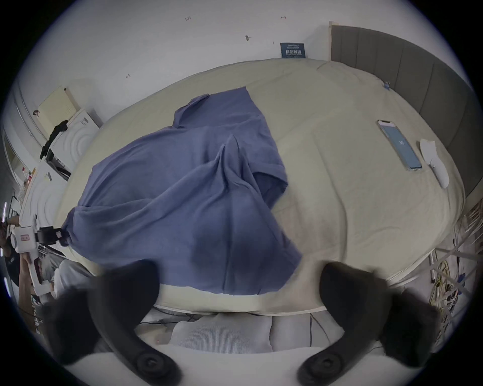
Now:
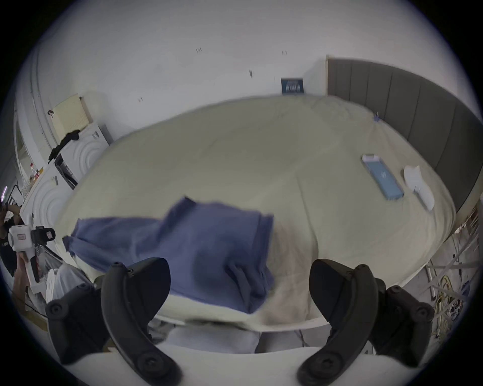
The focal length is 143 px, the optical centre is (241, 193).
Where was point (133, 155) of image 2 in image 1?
[124, 131]
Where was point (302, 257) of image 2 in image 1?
[329, 230]
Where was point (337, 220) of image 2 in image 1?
[363, 187]
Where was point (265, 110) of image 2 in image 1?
[266, 71]
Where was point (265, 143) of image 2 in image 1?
[271, 101]
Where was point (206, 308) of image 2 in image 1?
[216, 298]
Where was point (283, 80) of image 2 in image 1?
[283, 44]
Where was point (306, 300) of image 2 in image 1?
hidden
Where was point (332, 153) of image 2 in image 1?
[347, 114]
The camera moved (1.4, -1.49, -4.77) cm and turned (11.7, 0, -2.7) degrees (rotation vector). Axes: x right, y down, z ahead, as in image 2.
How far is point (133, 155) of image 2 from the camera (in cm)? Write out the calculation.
In image 1: (124, 131)
Lens distortion: too large to triangulate
Depth: about 55.6 cm
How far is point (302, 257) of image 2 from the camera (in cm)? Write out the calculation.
In image 1: (329, 230)
Lens distortion: too large to triangulate
Depth: about 18.2 cm
